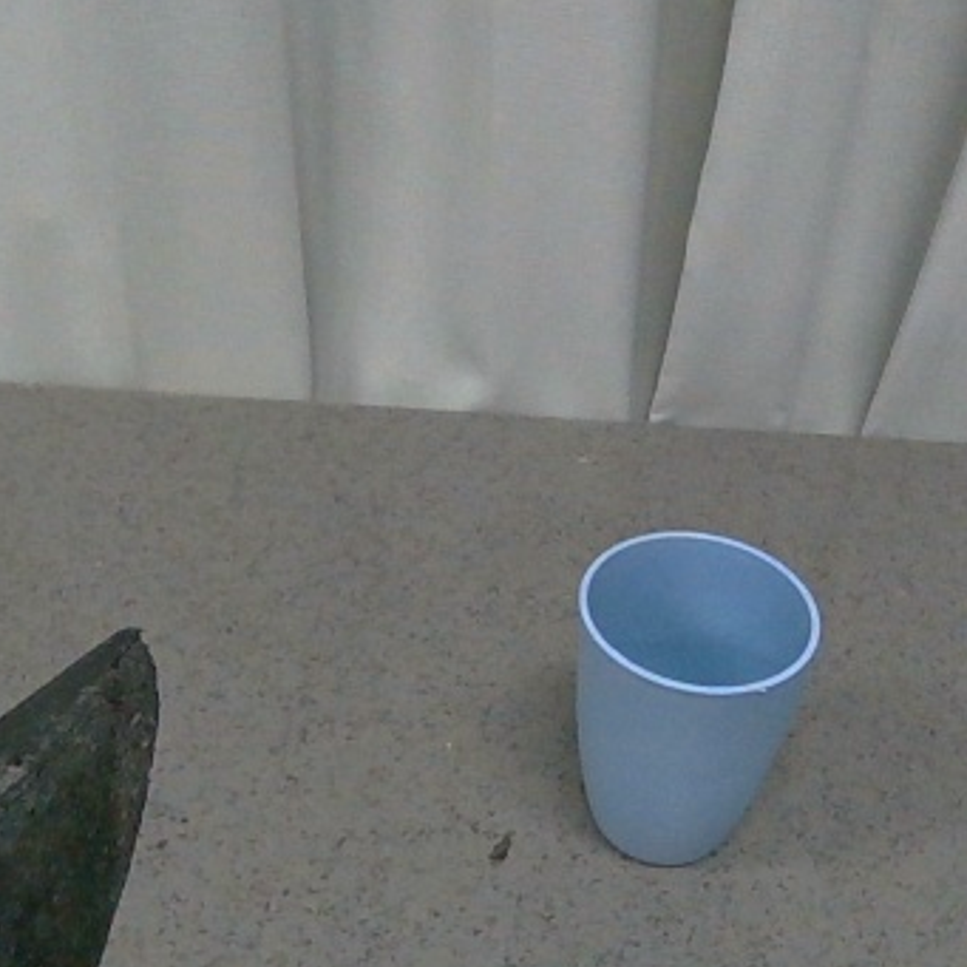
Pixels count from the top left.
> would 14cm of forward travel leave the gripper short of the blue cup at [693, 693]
Yes
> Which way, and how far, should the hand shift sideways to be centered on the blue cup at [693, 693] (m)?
0.046m to the right
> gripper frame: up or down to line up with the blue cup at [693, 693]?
Down
